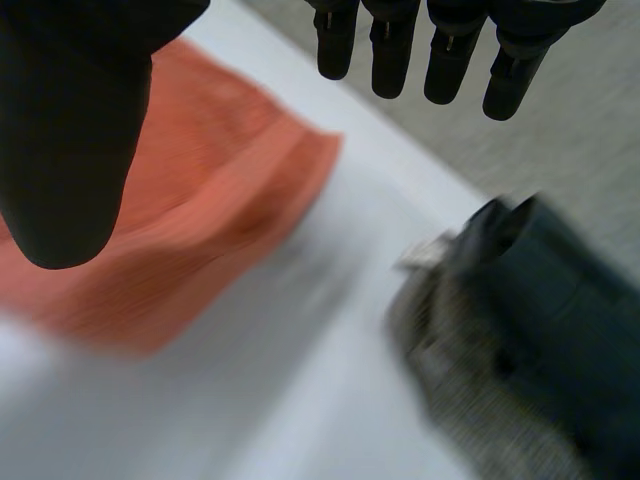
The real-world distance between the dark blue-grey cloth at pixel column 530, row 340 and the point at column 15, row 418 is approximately 21.3 cm.
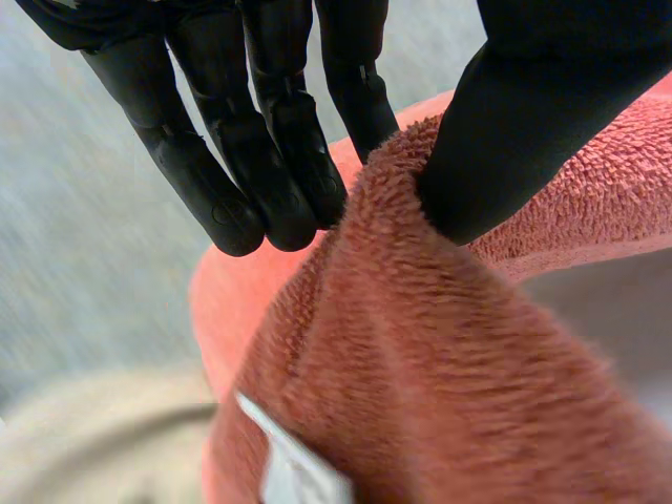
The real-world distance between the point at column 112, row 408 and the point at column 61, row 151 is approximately 40.9 cm.
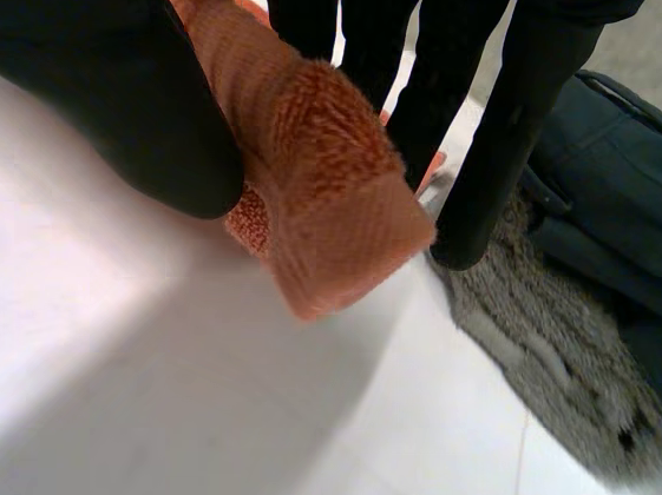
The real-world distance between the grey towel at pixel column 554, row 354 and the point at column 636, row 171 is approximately 10.1 cm.
